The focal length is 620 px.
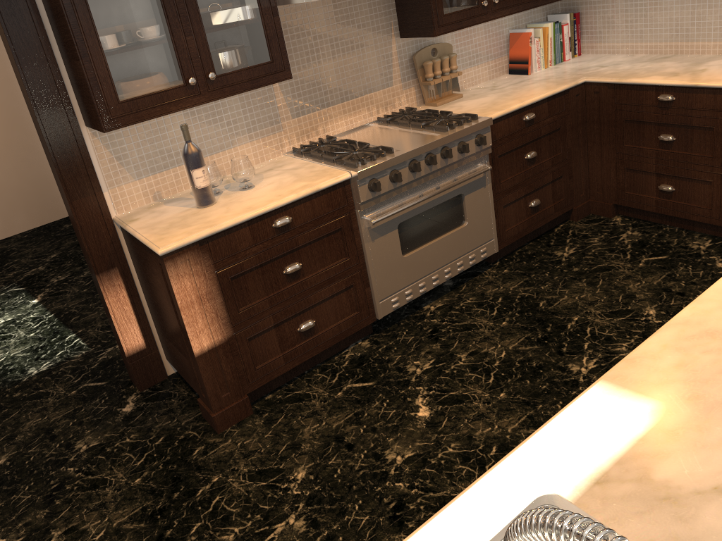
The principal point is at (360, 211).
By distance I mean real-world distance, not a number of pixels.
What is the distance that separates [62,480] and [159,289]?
0.89 meters

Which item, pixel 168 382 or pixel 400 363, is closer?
pixel 400 363

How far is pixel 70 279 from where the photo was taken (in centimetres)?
464

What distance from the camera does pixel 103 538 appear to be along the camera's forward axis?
7.58 ft

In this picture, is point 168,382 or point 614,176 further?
point 614,176

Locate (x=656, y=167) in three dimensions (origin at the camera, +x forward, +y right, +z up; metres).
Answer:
(3.65, 1.73, 0.26)

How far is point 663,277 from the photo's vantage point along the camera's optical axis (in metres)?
3.27

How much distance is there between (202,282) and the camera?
2554 mm

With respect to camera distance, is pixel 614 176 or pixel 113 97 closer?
pixel 113 97

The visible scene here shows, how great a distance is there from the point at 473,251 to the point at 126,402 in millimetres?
1977

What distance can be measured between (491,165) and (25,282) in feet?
11.8

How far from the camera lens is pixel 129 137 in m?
2.86

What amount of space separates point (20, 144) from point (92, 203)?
11.6 feet

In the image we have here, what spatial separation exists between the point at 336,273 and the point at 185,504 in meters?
1.16

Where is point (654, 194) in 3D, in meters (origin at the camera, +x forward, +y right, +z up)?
(3.74, 1.76, 0.10)

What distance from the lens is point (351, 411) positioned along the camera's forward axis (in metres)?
2.72

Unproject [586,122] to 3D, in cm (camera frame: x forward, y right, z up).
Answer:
(391, 141, 56)

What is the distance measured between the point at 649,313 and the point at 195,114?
240 cm

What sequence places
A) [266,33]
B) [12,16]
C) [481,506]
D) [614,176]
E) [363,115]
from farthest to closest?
[614,176] → [363,115] → [266,33] → [12,16] → [481,506]

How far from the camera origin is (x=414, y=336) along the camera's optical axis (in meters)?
3.17

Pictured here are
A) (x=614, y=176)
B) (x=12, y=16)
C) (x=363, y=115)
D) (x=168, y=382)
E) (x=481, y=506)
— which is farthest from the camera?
(x=614, y=176)

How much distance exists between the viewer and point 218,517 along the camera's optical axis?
231 cm

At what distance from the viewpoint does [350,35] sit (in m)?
3.46
